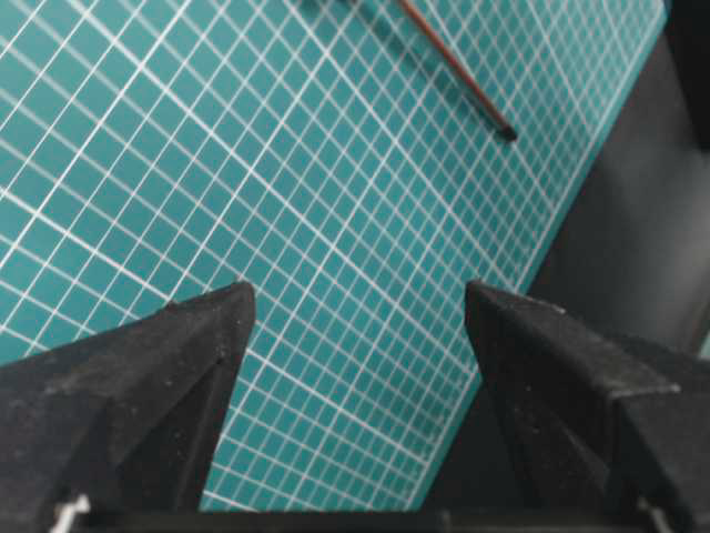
Range to the point at (706, 341)? (in cm)

~60.7 centimeters

Estimate how far from the lens the point at (554, 231) is. (in cm)

~38.0 centimeters

How much farther from the camera is the point at (425, 366) than the point at (81, 157)? (in cm)

~13.3 centimeters

What depth does the camera see the point at (155, 68) at? (in cm)

~20.1 centimeters

How far away from the viewer does the point at (368, 310) sit? (in cm)

~28.9 centimeters

Depth to the point at (181, 188), please. (in cm)

~21.6 centimeters

Work out how far the point at (181, 188) is from the point at (554, 231). (in cm)

~22.8 centimeters

Next, the distance between the point at (155, 68) and the point at (368, 310). (in cm)

~12.9 centimeters

